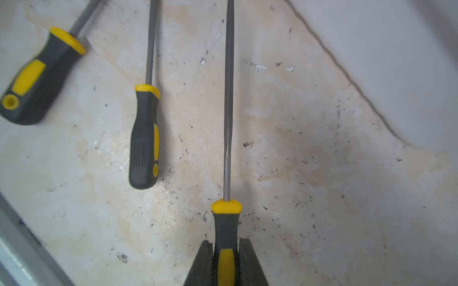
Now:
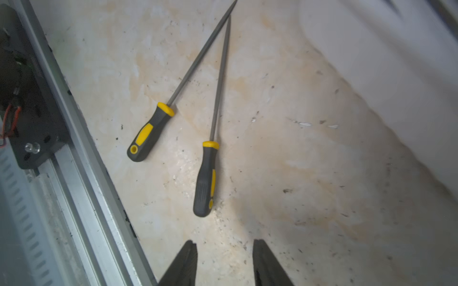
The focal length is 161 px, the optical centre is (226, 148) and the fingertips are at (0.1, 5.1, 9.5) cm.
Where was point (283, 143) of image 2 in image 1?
[239, 89]
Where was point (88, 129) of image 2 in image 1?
out of view
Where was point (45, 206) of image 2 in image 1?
out of view
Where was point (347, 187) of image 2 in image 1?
[305, 133]
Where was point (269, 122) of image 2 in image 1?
[222, 65]
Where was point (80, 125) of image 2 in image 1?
out of view
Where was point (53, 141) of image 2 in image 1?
out of view
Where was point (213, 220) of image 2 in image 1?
[160, 194]
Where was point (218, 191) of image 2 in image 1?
[164, 155]
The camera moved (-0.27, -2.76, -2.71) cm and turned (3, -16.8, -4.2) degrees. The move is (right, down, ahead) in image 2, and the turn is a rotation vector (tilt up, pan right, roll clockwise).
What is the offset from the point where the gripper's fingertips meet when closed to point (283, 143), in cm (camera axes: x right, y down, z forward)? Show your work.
Match in image 1: (239, 89)
Lens distortion: small
With the camera's turn undone = (239, 89) rotated by (-3, 16.8, 4.2) degrees = (293, 97)
Disparity in y = 97 − 143 = -46 px
Pixels from centre = 97 − 148 = -51 px
Depth = (focal length × move down − pixels from centre × move ahead) / disparity = (161 × (-2.76) − (-51) × (-2.71)) / (-46) = (-444.36 − 138.21) / (-46) = -582.57 / (-46) = 12.7 cm
Right of the camera = (x − centre x) × depth / focal length = (283 − 226) × 12.7 / 161 = 4.5 cm
Down from the camera = (y − centre y) × depth / focal length = (143 − 148) × 12.7 / 161 = -0.4 cm
From the fingertips = (right, down, depth) − fingertips = (4.5, -0.4, 12.7) − (0.1, 5.1, 9.5) = (4.4, -5.5, 3.2) cm
Would closing now pinch that exact spot? no
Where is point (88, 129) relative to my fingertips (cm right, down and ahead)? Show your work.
Match in image 1: out of view, so can't triangulate
Depth ≈ 18.6 cm
Right of the camera = (x − centre x) × depth / focal length = (88 − 226) × 18.6 / 161 = -15.9 cm
Down from the camera = (y − centre y) × depth / focal length = (129 − 148) × 18.6 / 161 = -2.2 cm
From the fingertips = (right, down, depth) − fingertips = (-15.9, -2.2, 18.6) − (0.1, 5.1, 9.5) = (-16.0, -7.3, 9.1) cm
Would closing now pinch that exact spot? no
